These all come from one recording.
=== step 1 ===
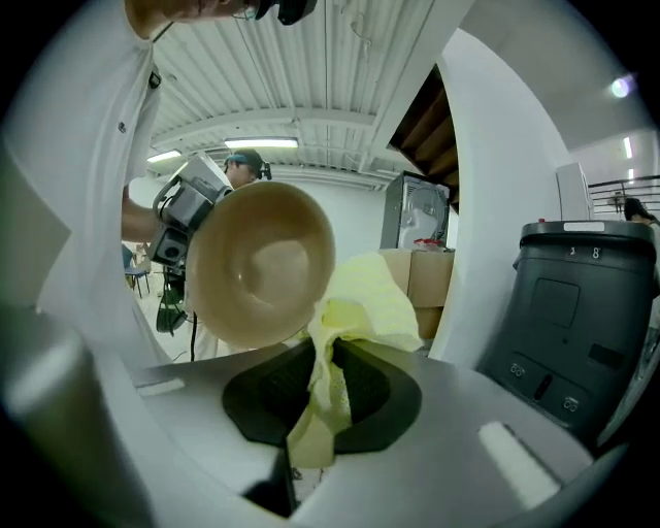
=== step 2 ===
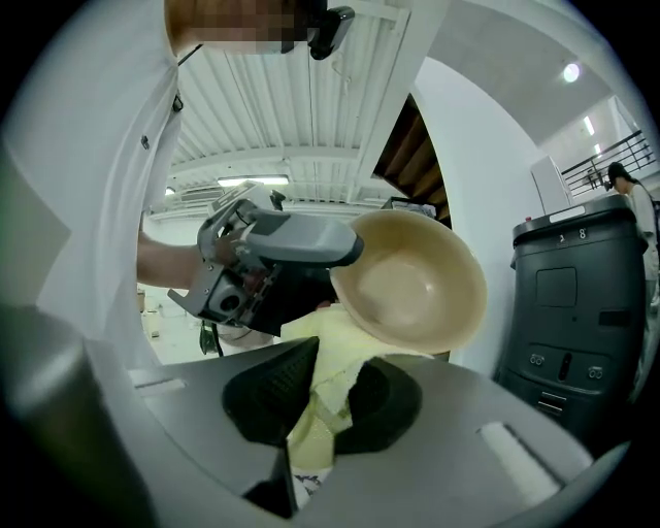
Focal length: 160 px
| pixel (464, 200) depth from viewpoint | 0.575 metres |
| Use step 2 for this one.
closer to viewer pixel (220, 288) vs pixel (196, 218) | pixel (220, 288) |
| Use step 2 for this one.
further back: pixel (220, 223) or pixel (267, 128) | pixel (267, 128) |
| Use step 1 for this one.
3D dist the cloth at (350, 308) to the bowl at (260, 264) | 0.078 metres |
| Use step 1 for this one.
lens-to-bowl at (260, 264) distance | 0.120 metres |
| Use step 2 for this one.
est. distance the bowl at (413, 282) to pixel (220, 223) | 0.190 metres |
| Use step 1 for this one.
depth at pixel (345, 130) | 1.919 metres |
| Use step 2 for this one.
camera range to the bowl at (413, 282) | 0.132 metres |
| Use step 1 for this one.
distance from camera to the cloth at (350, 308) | 0.099 metres |
